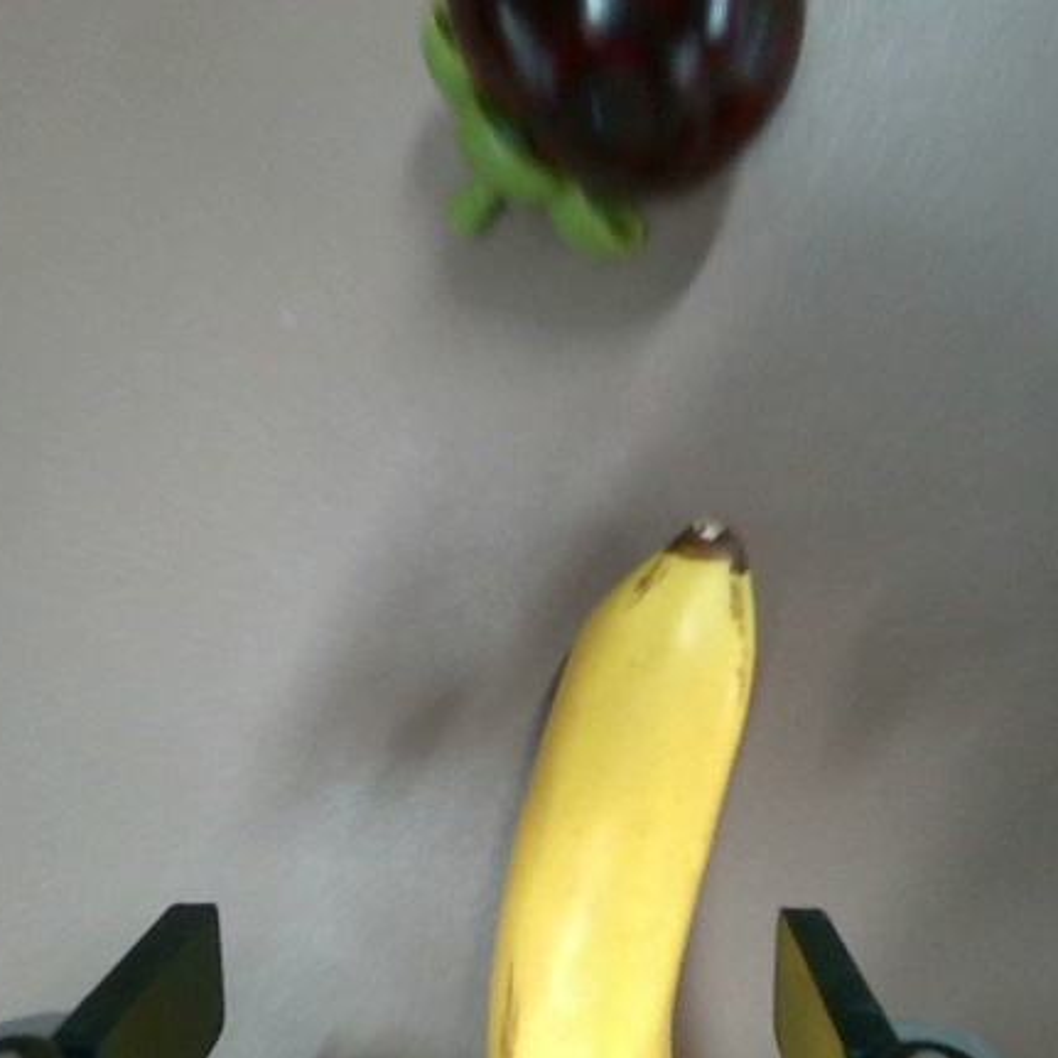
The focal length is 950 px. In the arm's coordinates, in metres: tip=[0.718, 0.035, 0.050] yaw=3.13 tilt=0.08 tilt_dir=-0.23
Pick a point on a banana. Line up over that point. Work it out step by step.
Banana: pixel (627, 835)
Spot straight below the gripper: (512, 921)
Error right in the image ≈ 0.022 m
Error up in the image ≈ 0.018 m
Image right, in the arm's axes = (cos(yaw), sin(yaw)) = (cos(3.13), sin(3.13)) = (-1.000, 0.012)
Image up, in the arm's axes = (-sin(yaw), cos(yaw)) = (-0.012, -1.000)
Move = error right · image right + error up · image up = 0.022 · (-1.000, 0.012) + 0.018 · (-0.012, -1.000) = (-0.022, -0.018) m
New position = tip + move = (0.718, 0.035) + (-0.022, -0.018) = (0.696, 0.017) m
Distance to move = √((-0.022)² + (-0.018)²) = 0.028 m
Already lined up (within 0.02 m)? 0.028 ≥ 0.02, so no
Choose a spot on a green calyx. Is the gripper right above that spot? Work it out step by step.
Green calyx: pixel (511, 163)
Spot straight below the gripper: (512, 921)
Error right in the image ≈ 0.002 m
Error up in the image ≈ 0.139 m
Image right, in the arm's axes = (cos(yaw), sin(yaw)) = (cos(3.13), sin(3.13)) = (-1.000, 0.012)
Image up, in the arm's axes = (-sin(yaw), cos(yaw)) = (-0.012, -1.000)
Move = error right · image right + error up · image up = 0.002 · (-1.000, 0.012) + 0.139 · (-0.012, -1.000) = (-0.004, -0.139) m
New position = tip + move = (0.718, 0.035) + (-0.004, -0.139) = (0.714, -0.104) m
Distance to move = √((-0.004)² + (-0.139)²) = 0.139 m
Lined up (within 0.02 m)? 0.139 ≥ 0.02, so no
